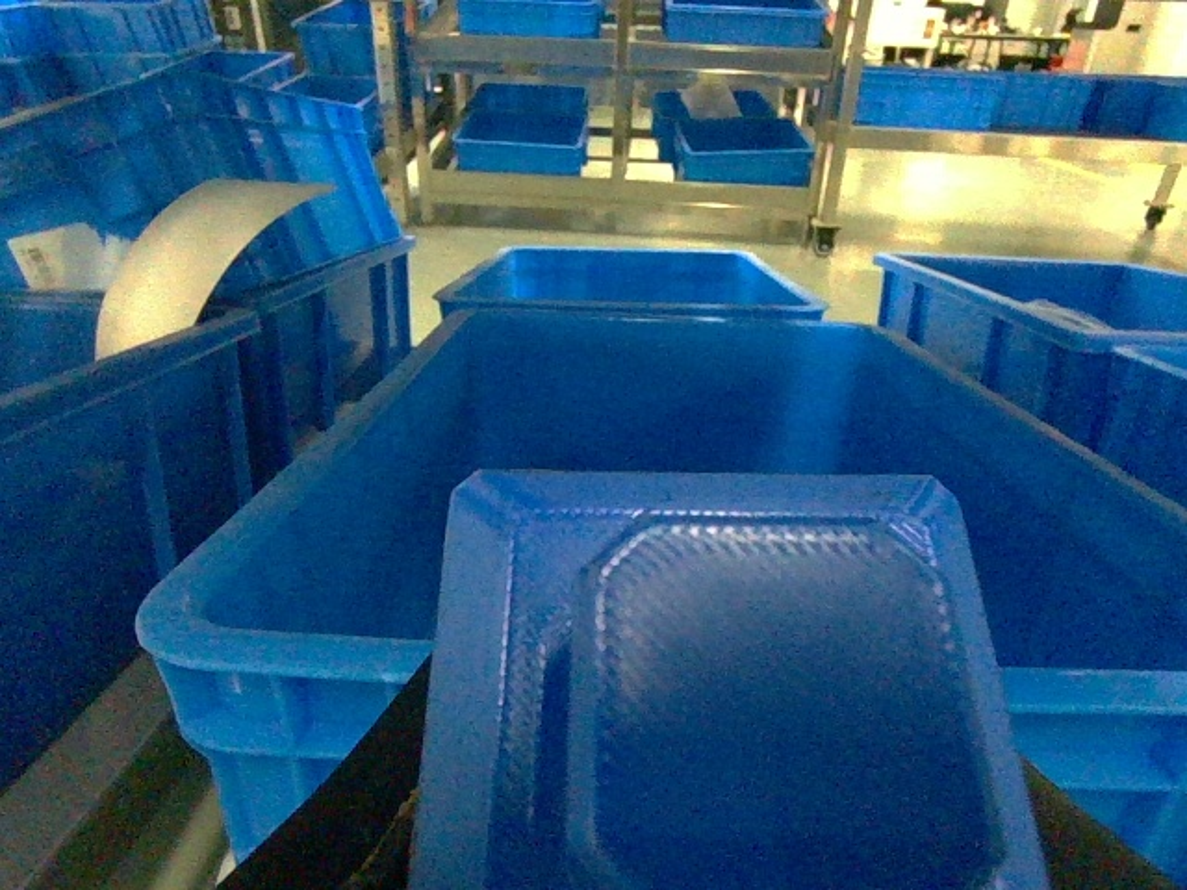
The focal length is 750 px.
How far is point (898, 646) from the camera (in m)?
0.06
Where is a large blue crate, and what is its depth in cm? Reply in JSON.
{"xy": [575, 279], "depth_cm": 98.4}
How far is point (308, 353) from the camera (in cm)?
66.9
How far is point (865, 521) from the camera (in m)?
0.07
